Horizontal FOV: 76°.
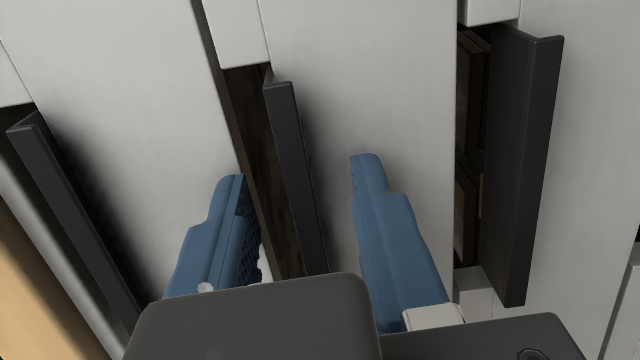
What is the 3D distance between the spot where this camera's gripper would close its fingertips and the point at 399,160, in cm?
4.0

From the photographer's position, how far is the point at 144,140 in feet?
0.493

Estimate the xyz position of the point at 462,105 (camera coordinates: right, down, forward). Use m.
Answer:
(0.102, -0.053, 0.294)

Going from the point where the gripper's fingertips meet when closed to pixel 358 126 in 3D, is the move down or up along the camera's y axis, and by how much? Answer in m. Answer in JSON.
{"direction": "up", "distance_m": 0.025}

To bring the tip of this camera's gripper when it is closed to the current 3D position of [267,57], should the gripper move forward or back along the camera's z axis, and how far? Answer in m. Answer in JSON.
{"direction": "back", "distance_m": 0.021}

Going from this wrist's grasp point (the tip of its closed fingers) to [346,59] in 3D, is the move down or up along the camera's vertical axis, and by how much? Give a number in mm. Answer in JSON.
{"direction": "up", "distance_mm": 46}

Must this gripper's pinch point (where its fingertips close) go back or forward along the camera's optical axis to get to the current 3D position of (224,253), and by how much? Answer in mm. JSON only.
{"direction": "back", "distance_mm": 45}

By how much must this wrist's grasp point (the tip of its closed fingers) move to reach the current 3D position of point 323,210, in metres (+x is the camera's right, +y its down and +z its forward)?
(0.008, 0.007, 0.012)

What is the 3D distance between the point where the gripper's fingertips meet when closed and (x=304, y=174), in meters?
0.017

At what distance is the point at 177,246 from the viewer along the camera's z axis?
0.579ft

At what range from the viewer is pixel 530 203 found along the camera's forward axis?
0.153 meters

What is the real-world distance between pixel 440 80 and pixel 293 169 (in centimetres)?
6.0

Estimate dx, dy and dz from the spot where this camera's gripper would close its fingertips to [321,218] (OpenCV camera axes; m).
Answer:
(0.007, 0.010, 0.014)

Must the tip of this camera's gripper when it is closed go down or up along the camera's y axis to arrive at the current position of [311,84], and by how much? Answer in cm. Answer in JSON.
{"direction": "up", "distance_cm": 3.9}

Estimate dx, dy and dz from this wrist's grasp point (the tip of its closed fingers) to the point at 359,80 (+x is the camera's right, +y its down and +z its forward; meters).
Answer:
(0.020, -0.040, -0.016)

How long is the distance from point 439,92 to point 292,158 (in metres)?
0.058

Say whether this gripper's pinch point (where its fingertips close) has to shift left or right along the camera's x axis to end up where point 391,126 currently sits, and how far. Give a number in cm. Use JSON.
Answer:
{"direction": "right", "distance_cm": 3.3}

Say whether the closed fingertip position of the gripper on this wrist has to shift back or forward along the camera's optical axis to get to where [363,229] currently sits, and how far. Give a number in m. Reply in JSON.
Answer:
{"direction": "back", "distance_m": 0.045}

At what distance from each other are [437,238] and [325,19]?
0.343ft

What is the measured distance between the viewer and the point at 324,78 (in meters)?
0.142
